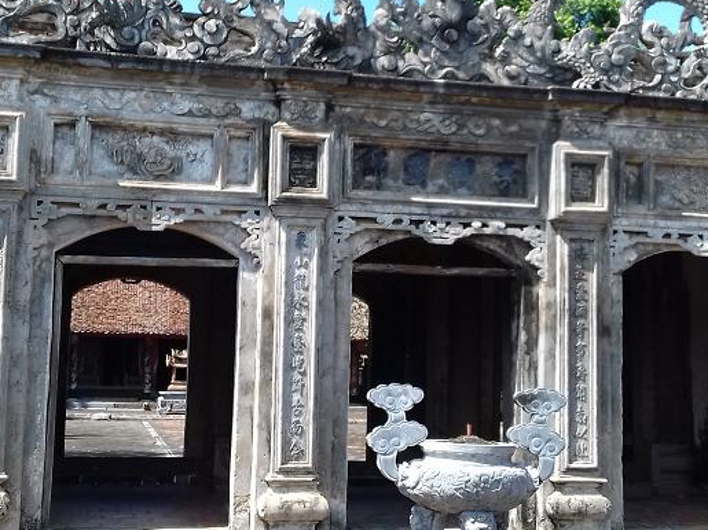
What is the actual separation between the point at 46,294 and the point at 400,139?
333cm

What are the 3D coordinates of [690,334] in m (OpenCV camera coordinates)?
(4.32, 0.89, 14.35)

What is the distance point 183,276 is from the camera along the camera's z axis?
15.2m

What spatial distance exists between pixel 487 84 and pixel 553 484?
3.61m

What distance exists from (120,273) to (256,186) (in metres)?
5.80

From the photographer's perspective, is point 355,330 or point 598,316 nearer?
point 598,316

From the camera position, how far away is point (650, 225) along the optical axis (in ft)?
34.1

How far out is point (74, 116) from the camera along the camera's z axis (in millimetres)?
9460

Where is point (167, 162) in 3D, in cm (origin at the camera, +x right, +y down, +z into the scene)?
(-160, -88, 962)

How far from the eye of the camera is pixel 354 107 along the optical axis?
9.95 meters

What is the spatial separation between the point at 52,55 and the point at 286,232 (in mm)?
2441

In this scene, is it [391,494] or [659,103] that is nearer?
[659,103]

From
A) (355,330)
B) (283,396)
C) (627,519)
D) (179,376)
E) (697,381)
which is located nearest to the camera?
(283,396)

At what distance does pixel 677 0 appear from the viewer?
35.2 feet

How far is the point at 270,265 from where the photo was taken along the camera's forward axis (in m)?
9.72

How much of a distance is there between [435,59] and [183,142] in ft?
7.81

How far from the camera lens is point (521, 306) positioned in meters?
10.5

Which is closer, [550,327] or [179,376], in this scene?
[550,327]

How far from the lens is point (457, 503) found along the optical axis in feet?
27.3

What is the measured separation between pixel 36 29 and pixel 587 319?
5489mm

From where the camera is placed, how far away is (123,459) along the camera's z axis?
646 inches

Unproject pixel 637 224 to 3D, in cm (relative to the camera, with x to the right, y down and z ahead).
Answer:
(263, -38, 1036)

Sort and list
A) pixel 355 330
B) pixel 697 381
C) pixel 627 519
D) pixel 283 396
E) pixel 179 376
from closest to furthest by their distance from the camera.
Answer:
1. pixel 283 396
2. pixel 627 519
3. pixel 697 381
4. pixel 355 330
5. pixel 179 376
